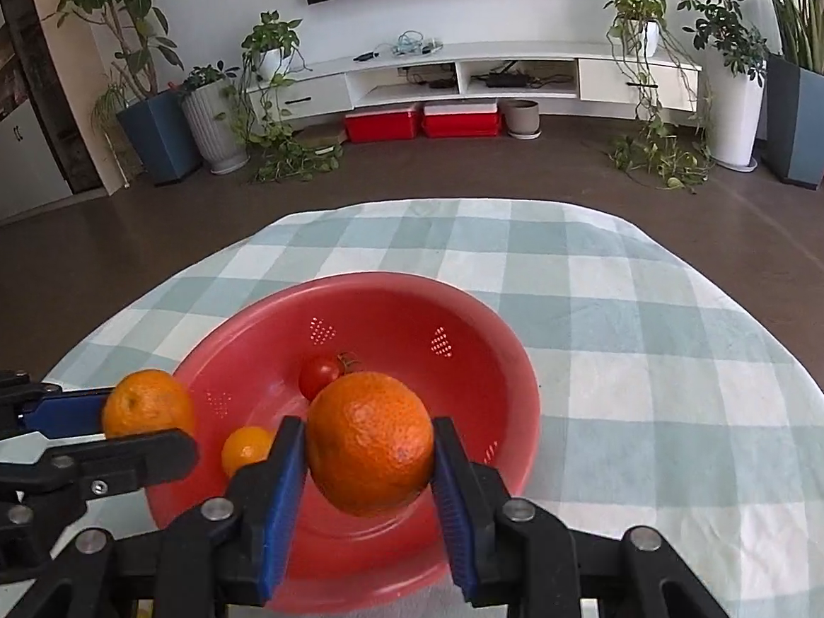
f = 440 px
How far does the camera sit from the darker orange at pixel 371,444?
9.6 cm
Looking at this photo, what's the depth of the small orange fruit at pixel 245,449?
21.4 cm
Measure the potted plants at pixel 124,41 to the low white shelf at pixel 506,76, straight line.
210.6 cm
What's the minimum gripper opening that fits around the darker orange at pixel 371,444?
3.1 cm
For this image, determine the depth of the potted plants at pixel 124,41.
184.9 cm
